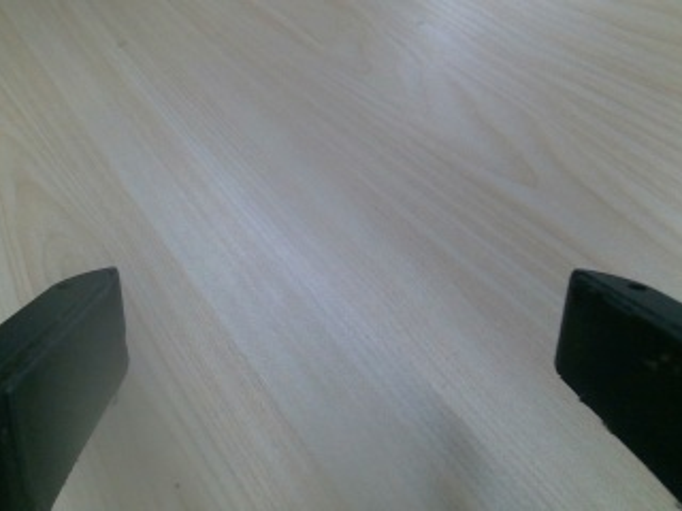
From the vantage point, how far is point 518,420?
143 mm

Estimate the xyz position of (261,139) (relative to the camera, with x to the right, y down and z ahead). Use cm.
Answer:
(-3.6, -5.1, 20.3)

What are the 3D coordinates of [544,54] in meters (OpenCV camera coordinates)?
(0.095, -0.095, 0.227)

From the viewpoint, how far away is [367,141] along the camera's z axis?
201 mm

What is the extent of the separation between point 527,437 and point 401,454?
3.7 cm

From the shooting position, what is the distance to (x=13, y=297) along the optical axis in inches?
6.46

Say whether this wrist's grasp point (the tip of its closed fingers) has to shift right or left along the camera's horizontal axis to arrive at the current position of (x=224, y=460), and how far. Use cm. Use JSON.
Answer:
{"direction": "left", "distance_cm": 3.3}

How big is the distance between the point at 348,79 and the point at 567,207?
112 millimetres

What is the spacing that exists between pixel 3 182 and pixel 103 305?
0.161m

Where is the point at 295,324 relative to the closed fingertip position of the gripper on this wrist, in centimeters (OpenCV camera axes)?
(-1.4, 1.7, 4.6)

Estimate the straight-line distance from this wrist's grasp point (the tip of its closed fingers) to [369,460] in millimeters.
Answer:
60

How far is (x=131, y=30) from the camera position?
9.72 inches

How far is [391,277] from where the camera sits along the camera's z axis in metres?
0.167

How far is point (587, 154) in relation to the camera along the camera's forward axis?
0.195 metres

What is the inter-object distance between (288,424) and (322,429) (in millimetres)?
11

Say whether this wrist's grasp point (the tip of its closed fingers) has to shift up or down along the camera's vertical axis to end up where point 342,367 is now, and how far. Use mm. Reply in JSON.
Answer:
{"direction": "down", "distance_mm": 30}

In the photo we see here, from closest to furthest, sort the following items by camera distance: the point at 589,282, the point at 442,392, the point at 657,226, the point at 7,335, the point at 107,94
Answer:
the point at 7,335, the point at 589,282, the point at 442,392, the point at 657,226, the point at 107,94

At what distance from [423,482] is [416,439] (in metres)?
0.012

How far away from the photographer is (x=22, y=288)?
16.6 cm

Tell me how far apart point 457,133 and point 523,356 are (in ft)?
0.323

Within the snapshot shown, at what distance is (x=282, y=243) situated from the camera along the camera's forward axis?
0.574 ft

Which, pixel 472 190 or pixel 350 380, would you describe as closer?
pixel 350 380

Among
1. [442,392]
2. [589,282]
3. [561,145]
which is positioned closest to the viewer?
[589,282]

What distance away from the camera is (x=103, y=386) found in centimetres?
8.2

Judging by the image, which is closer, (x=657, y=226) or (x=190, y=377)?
(x=190, y=377)

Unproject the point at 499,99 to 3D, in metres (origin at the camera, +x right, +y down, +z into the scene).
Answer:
(0.070, -0.070, 0.212)

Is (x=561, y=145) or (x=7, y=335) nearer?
(x=7, y=335)
